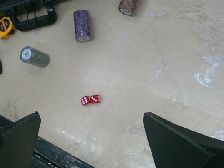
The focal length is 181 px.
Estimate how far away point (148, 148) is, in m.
0.35
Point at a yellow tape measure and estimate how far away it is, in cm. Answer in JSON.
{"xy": [5, 26], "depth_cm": 52.1}
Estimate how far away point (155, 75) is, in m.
0.37
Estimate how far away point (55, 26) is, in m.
0.48
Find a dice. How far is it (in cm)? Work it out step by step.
Pixel: (93, 99)
Edge pixels: (80, 101), (100, 97)
Size in pixels = sqrt((100 - 80)^2 + (101 - 97)^2) = 20 px
Physical size ≈ 4.4 cm
Distance = focal length * physical size / size in pixels = 181 * 4.4 / 20 = 39.8 cm
